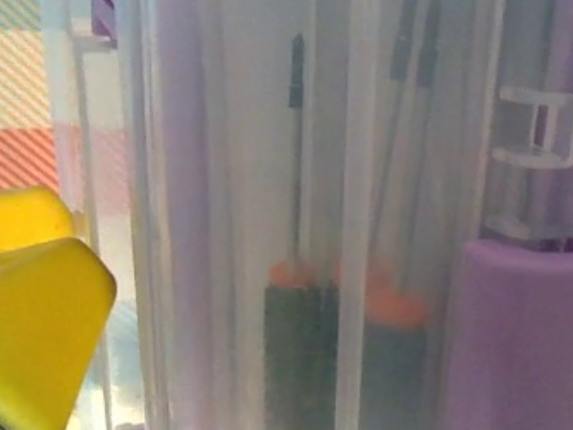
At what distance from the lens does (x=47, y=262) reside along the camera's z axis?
13.0 cm

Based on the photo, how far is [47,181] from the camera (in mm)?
678

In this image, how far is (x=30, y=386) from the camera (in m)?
0.120

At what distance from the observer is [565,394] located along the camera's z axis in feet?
0.328

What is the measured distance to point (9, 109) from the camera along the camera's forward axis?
661mm
